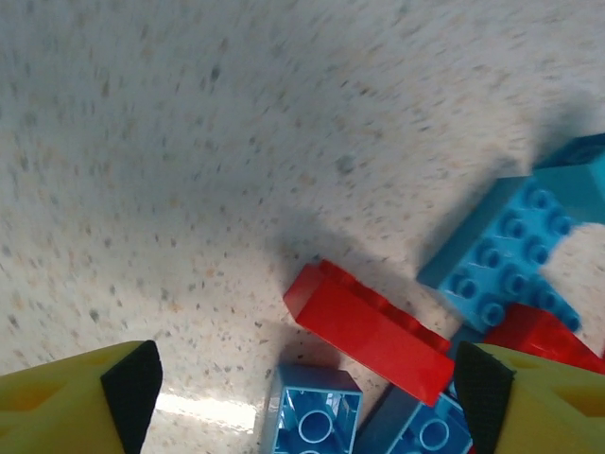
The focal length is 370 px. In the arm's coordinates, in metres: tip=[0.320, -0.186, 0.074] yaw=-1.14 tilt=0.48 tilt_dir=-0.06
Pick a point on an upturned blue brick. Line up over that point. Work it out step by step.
Upturned blue brick: at (312, 416)
Where the gripper would land: (273, 301)
Gap right in the image ≈ 0.011 m
Gap up in the image ≈ -0.040 m
Image right, in the arm's axes = (cos(yaw), sin(yaw)) = (cos(-1.14), sin(-1.14)) = (0.418, -0.909)
Image up, in the arm's axes = (-sin(yaw), cos(yaw)) = (0.909, 0.418)
Move = gap right · image right + gap up · image up = 0.011 · (0.418, -0.909) + (-0.040) · (0.909, 0.418) = (-0.032, -0.027) m
Target = tip + move = (0.320, -0.186) + (-0.032, -0.027) = (0.288, -0.213) m
Length of the move = √((-0.032)² + (-0.027)²) = 0.042 m
Lined up to begin with (within 0.02 m)? 0.042 ≥ 0.02, so no
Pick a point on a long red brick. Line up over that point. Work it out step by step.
Long red brick: at (369, 331)
Where the gripper would land: (273, 301)
Gap right in the image ≈ 0.030 m
Gap up in the image ≈ -0.005 m
Image right, in the arm's axes = (cos(yaw), sin(yaw)) = (cos(-1.14), sin(-1.14)) = (0.418, -0.909)
Image up, in the arm's axes = (-sin(yaw), cos(yaw)) = (0.909, 0.418)
Move = gap right · image right + gap up · image up = 0.030 · (0.418, -0.909) + (-0.005) · (0.909, 0.418) = (0.008, -0.029) m
Target = tip + move = (0.320, -0.186) + (0.008, -0.029) = (0.328, -0.215) m
Length of the move = √(0.008² + (-0.029)²) = 0.030 m
Lined up to begin with (within 0.02 m)? 0.030 ≥ 0.02, so no
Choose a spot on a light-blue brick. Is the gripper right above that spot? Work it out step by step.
Light-blue brick: at (501, 260)
Where the gripper would land: (273, 301)
Gap right in the image ≈ 0.089 m
Gap up in the image ≈ 0.017 m
Image right, in the arm's axes = (cos(yaw), sin(yaw)) = (cos(-1.14), sin(-1.14)) = (0.418, -0.909)
Image up, in the arm's axes = (-sin(yaw), cos(yaw)) = (0.909, 0.418)
Move = gap right · image right + gap up · image up = 0.089 · (0.418, -0.909) + 0.017 · (0.909, 0.418) = (0.053, -0.074) m
Target = tip + move = (0.320, -0.186) + (0.053, -0.074) = (0.373, -0.260) m
Length of the move = √(0.053² + (-0.074)²) = 0.091 m
Lined up (within 0.02 m)? 0.091 ≥ 0.02, so no
